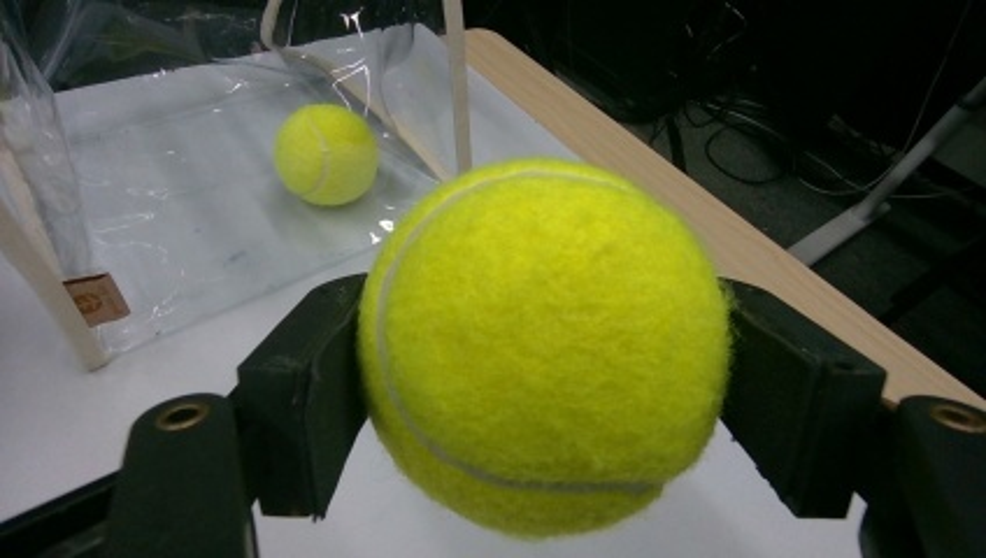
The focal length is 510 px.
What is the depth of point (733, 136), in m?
1.627
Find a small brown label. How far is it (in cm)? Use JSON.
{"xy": [94, 291], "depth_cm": 23.5}
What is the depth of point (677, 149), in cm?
153.8
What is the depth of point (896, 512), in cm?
6.2
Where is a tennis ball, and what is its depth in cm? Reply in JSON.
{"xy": [545, 308], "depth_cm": 7.0}
